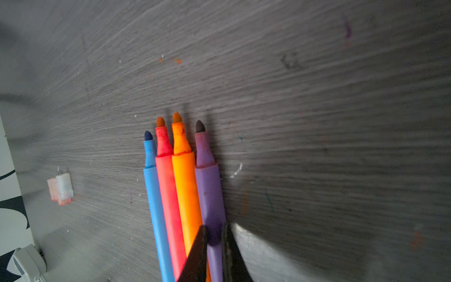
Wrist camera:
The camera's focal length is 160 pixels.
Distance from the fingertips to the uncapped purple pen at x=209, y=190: 23 mm.
